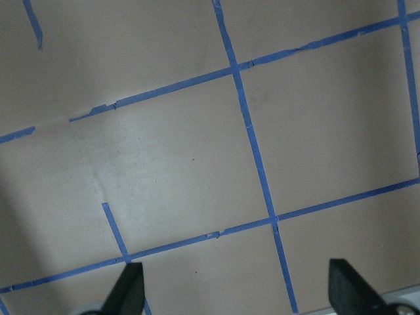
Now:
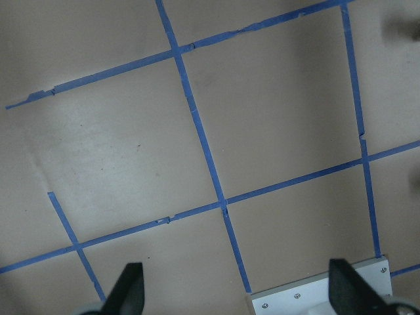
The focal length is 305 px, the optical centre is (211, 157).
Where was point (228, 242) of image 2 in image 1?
[276, 260]
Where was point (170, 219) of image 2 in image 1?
[219, 234]
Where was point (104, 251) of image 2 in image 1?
[152, 264]
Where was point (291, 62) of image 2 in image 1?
[348, 80]
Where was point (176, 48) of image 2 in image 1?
[234, 66]
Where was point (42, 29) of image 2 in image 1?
[109, 46]
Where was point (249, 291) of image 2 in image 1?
[296, 311]
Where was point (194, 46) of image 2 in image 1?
[253, 64]
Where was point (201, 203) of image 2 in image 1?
[251, 218]
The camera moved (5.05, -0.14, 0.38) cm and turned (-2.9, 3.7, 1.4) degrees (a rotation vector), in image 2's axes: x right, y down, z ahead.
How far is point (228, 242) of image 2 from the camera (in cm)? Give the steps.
Same point in image 1: (276, 260)
Lens distortion: small
With the camera's turn undone = (276, 260) rotated by (2.9, -3.7, -1.4) degrees = (257, 241)
Parallax in x = 257 − 228 = 29 px
Pixels from centre = 257 − 211 = 46 px
Depth = (focal length × move right − pixels from centre × move ahead) / parallax = (305 × 5.05 − 46 × 0.38) / 29 = (1540.25 − 17.48) / 29 = 1522.77 / 29 = 52.5 cm
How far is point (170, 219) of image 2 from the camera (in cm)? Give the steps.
Same point in image 1: (219, 234)
Lens distortion: small
With the camera's turn undone = (219, 234) rotated by (2.9, -3.7, -1.4) degrees = (201, 218)
Parallax in x = 201 − 170 = 31 px
Pixels from centre = 201 − 211 = -10 px
Depth = (focal length × move right − pixels from centre × move ahead) / parallax = (305 × 5.05 − (-10) × 0.38) / 31 = (1540.25 − (-3.8)) / 31 = 1544.05 / 31 = 49.8 cm
